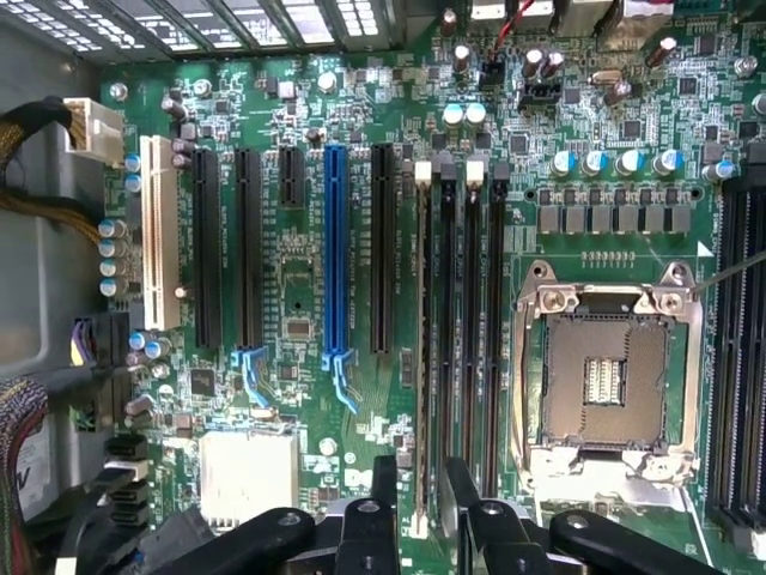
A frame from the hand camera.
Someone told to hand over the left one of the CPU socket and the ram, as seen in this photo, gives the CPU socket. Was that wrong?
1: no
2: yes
2: yes

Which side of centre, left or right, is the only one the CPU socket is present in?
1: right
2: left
1: right

